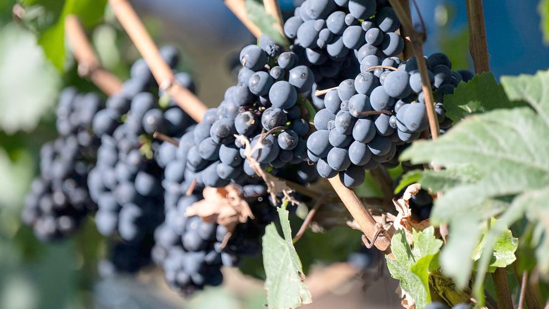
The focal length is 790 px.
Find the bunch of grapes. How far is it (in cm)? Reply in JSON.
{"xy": [133, 153], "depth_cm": 47.5}
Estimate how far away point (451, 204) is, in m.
0.283
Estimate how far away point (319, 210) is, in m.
0.431
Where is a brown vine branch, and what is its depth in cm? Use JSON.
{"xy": [89, 58], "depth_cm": 55.4}
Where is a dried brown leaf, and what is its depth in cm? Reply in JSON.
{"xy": [266, 177], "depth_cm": 38.7}
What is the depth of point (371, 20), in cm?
36.9
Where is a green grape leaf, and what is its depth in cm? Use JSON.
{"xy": [282, 267], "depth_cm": 39.5}
